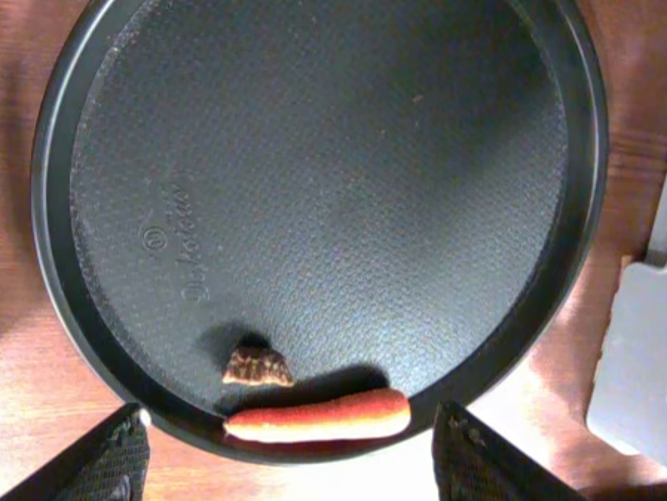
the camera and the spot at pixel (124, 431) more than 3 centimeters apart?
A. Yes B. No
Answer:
A. Yes
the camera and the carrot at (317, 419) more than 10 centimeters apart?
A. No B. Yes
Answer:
B. Yes
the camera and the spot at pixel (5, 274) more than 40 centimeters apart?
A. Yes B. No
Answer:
B. No
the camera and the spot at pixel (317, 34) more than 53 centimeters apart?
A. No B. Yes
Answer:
A. No
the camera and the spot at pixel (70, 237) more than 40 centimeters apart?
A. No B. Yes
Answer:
A. No
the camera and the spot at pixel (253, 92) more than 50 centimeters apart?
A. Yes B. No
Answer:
B. No
